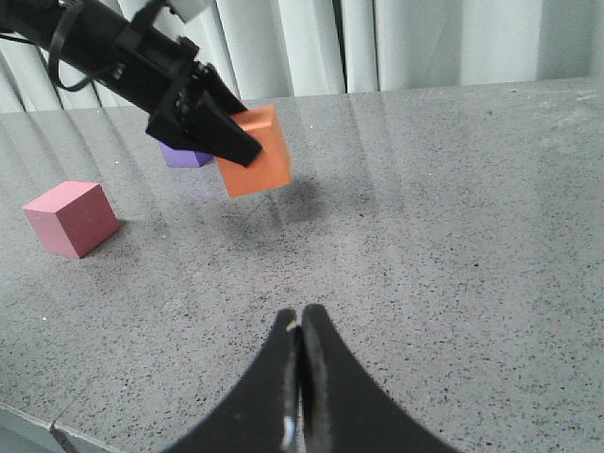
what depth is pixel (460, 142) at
53.6 cm.
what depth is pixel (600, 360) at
26.7 cm.
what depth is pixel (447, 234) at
39.6 cm.
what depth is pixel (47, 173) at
76.1 cm.
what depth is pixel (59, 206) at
47.4 cm.
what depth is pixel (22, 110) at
118.8 cm.
